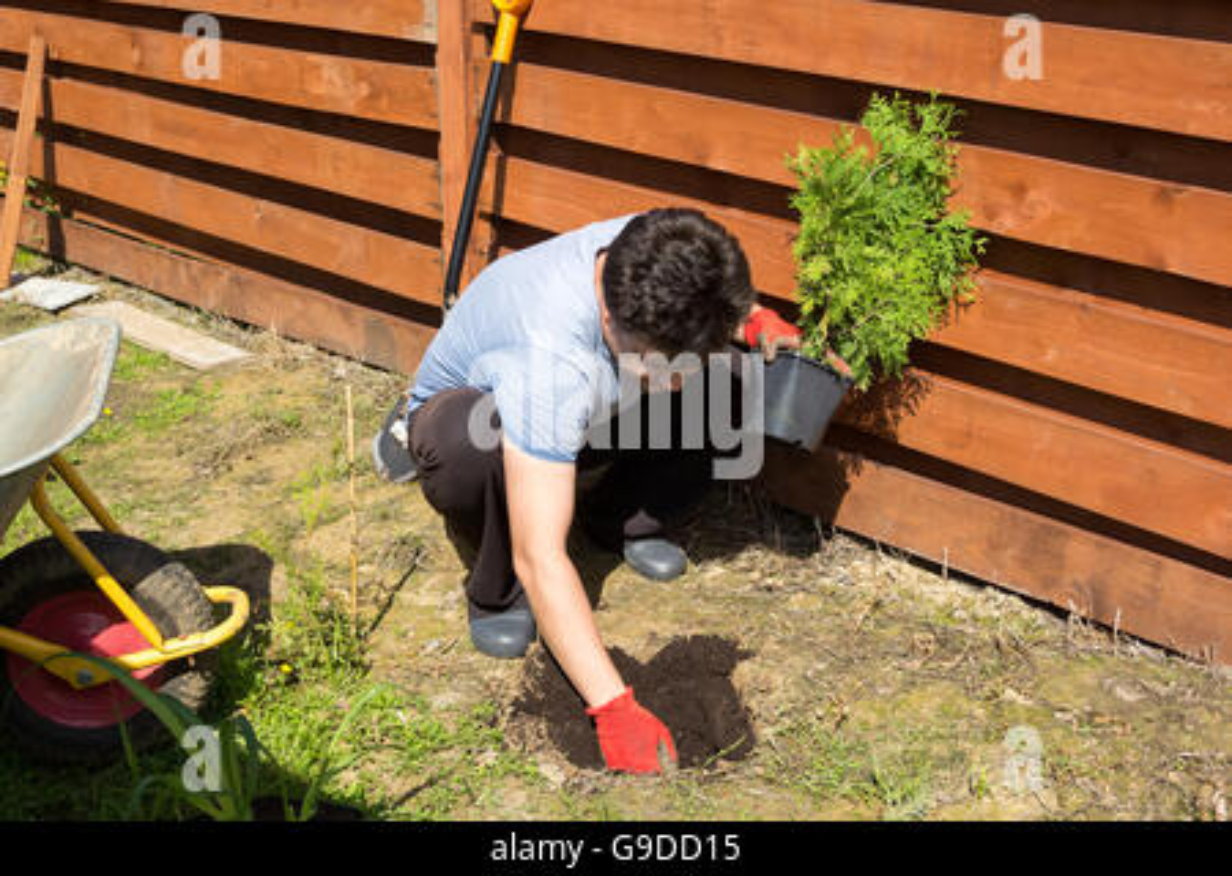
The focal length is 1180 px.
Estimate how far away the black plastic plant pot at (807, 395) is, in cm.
302.3
